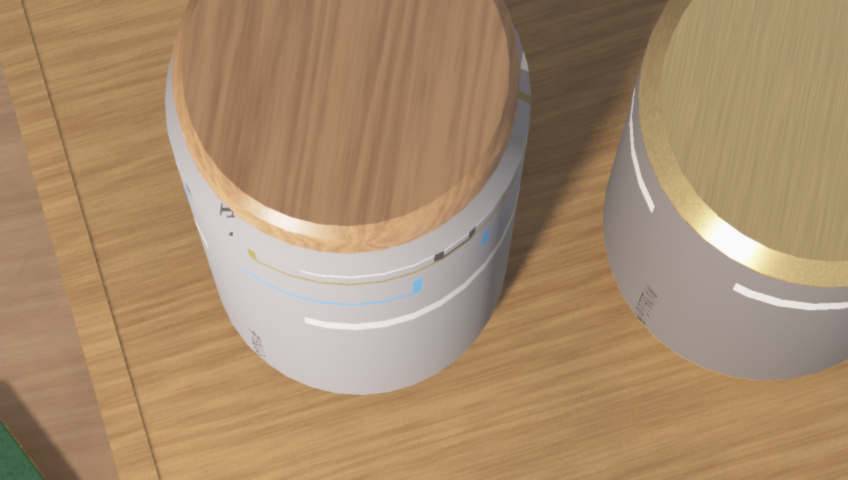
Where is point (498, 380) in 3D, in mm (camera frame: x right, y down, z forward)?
(17, 32, 630)

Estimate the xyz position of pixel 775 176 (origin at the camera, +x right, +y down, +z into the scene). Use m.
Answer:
(0.068, -0.012, 0.527)

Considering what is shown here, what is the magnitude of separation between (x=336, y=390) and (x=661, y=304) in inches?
3.05

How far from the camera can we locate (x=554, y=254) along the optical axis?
636 millimetres

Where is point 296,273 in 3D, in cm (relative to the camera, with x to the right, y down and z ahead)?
(-2.4, 0.6, 50.4)

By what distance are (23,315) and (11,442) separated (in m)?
0.073

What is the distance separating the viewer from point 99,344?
2.069 feet

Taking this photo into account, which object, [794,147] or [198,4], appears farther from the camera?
[794,147]

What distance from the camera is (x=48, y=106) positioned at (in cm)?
64.3

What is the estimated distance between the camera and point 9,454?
4.043 feet

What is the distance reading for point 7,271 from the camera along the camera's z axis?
50.61 inches

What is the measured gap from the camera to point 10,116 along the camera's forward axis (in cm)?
130.3

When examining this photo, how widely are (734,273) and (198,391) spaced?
0.148m

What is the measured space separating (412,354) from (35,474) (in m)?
0.672

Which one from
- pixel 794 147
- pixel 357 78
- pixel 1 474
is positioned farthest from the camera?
pixel 1 474

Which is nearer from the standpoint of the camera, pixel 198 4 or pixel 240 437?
pixel 198 4

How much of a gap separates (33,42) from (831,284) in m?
0.217

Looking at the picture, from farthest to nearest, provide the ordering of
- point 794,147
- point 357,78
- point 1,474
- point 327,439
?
point 1,474, point 327,439, point 794,147, point 357,78

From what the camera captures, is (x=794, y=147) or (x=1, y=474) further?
(x=1, y=474)

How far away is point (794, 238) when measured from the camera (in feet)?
1.721

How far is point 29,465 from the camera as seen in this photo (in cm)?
123.1

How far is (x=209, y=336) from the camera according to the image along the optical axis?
632 mm

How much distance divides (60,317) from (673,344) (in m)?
0.698
